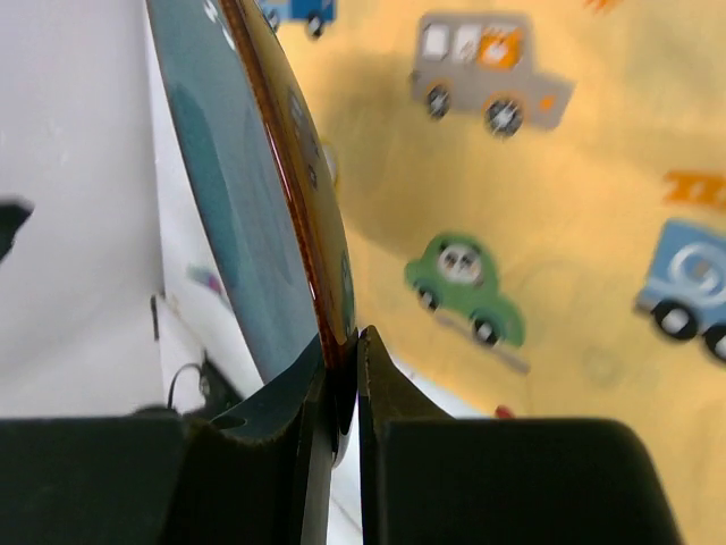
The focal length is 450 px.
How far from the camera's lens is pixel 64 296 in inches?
26.90

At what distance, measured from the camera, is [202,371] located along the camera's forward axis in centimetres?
68.8

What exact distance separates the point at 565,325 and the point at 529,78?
0.13m

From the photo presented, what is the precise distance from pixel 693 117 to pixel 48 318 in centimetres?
80.7

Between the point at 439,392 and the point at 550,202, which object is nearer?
the point at 550,202

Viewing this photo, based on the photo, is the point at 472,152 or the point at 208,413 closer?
the point at 472,152

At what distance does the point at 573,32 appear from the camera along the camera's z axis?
20.3 centimetres

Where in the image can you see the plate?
(244,192)

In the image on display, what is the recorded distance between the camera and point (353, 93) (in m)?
0.32

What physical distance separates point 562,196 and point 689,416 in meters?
0.12

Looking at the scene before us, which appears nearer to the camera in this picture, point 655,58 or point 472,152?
point 655,58

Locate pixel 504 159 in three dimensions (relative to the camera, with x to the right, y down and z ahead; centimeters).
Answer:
(7.5, -6.3, 24.1)

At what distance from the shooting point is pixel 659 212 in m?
0.19

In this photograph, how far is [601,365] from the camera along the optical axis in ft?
0.74

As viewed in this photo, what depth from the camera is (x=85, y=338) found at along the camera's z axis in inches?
28.86

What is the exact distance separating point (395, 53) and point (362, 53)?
3.2cm

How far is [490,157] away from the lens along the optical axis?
24.7 cm

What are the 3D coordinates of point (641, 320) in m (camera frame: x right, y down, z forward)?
(0.128, 0.021, 0.206)
